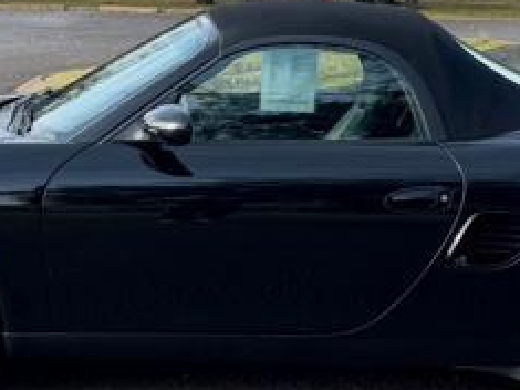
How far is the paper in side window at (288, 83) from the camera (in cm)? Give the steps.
Opposite edges: (288, 47), (288, 113)
True size ≈ 22.1 cm
Apparent size = 113 - 47 = 66 px
Focal length ≈ 1110 px
Depth = focal length * true size / apparent size = 1110 * 22.1 / 66 = 371.7 cm
